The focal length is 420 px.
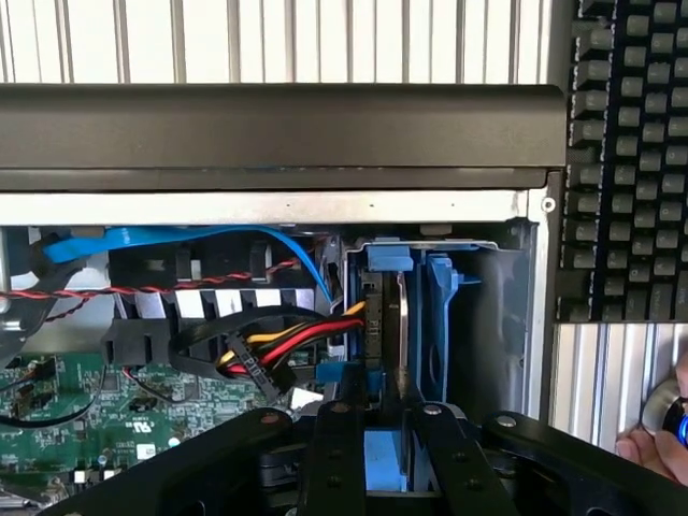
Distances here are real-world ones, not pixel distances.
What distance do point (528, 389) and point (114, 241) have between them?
164mm

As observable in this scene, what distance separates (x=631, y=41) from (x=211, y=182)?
0.971 feet

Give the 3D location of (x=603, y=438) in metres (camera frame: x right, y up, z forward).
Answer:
(0.217, -0.147, 0.350)

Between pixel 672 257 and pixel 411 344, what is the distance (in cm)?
22.1

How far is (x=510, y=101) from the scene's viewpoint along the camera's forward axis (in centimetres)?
14.4

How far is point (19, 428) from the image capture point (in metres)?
0.290

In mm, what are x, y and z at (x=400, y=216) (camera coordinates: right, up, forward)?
(19, 16, 145)

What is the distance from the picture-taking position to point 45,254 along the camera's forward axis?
168 mm

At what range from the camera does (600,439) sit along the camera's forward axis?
350mm

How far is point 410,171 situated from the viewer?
5.63 inches

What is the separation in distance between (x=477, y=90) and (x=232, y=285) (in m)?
0.141

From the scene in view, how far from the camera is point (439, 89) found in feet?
0.477

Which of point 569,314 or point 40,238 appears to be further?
point 569,314

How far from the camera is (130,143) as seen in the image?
5.46 inches

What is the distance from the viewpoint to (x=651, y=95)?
279mm

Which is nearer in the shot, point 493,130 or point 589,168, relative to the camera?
point 493,130

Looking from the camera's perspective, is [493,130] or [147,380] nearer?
[493,130]

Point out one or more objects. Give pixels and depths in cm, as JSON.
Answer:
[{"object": "keyboard", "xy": [630, 162], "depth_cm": 28.6}, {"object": "disk", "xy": [385, 324], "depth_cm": 16.9}]
